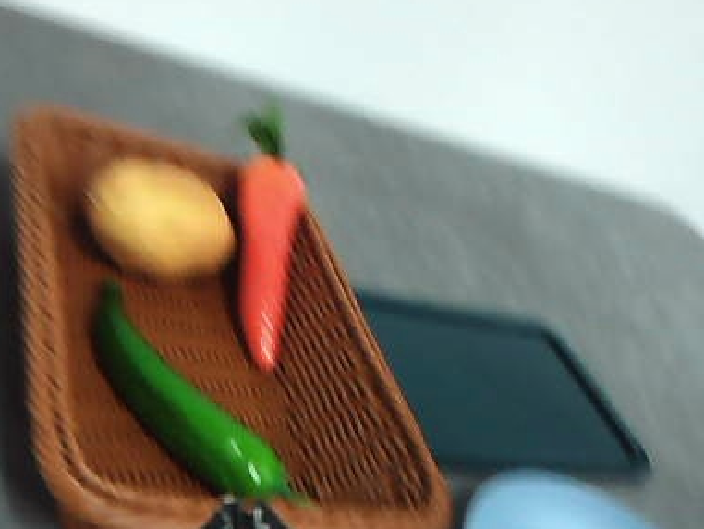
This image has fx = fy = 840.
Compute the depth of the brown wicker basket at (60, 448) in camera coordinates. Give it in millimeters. about 305 millimeters
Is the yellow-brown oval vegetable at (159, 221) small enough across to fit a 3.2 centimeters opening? no
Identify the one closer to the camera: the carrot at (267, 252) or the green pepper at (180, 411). the green pepper
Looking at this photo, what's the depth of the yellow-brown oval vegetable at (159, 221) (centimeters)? about 45.0 centimeters
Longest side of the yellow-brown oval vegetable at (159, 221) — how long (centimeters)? about 9.0 centimeters
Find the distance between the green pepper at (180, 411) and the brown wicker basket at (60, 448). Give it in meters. about 0.086 meters
